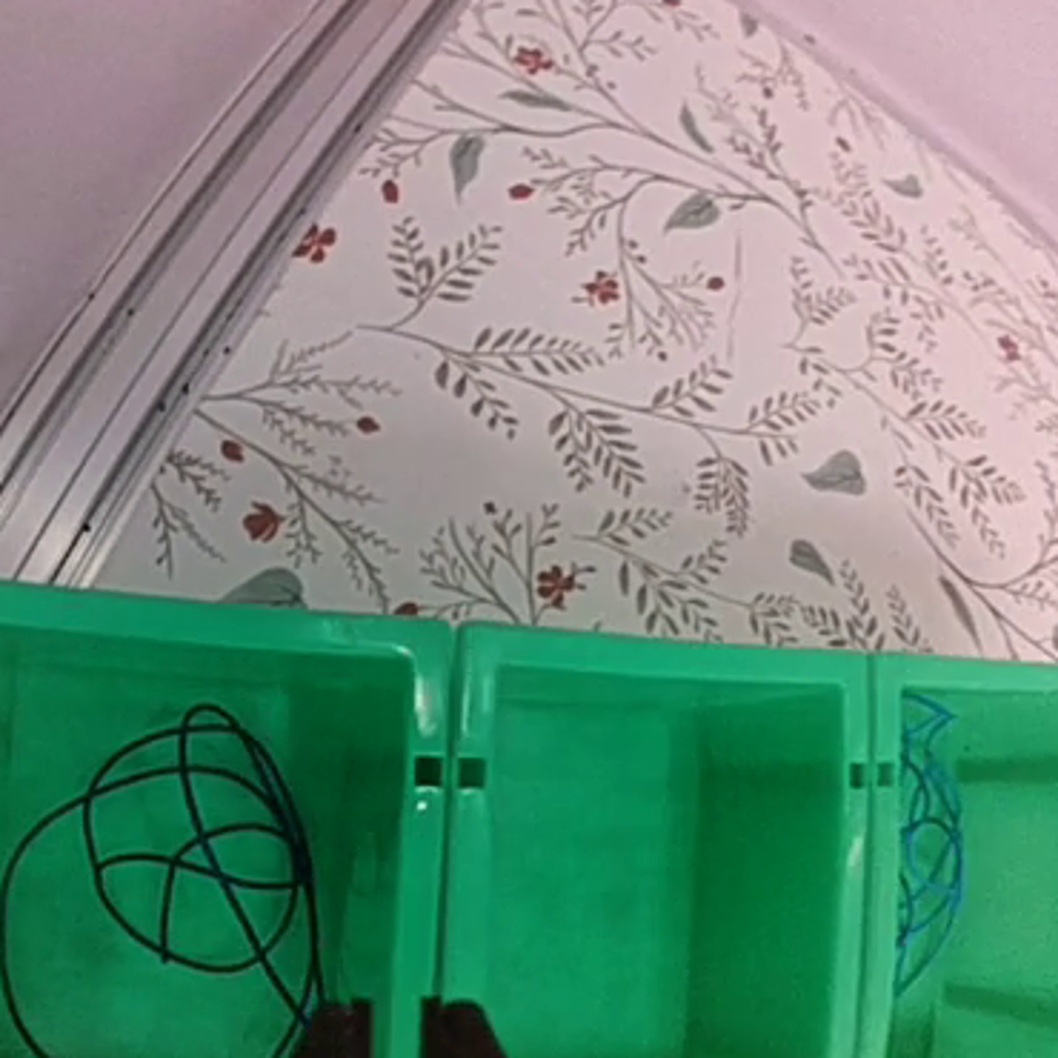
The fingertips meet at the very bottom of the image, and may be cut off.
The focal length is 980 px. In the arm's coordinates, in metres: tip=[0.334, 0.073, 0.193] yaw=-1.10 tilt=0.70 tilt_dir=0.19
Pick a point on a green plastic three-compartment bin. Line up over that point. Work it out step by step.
Green plastic three-compartment bin: at (621, 842)
Going straight down, the gripper lands at: (252, 858)
Gap right in the image ≈ 0.119 m
Gap up in the image ≈ 0.001 m
Image right, in the arm's axes = (cos(yaw), sin(yaw)) = (cos(-1.10), sin(-1.10)) = (0.454, -0.891)
Image up, in the arm's axes = (-sin(yaw), cos(yaw)) = (0.891, 0.454)
Move = gap right · image right + gap up · image up = 0.119 · (0.454, -0.891) + 0.001 · (0.891, 0.454) = (0.055, -0.106) m
Goal = tip + move = (0.334, 0.073) + (0.055, -0.106) = (0.389, -0.033) m
Length of the move = √(0.055² + (-0.106)²) = 0.119 m
Already lined up (within 0.02 m)? 0.119 ≥ 0.02, so no
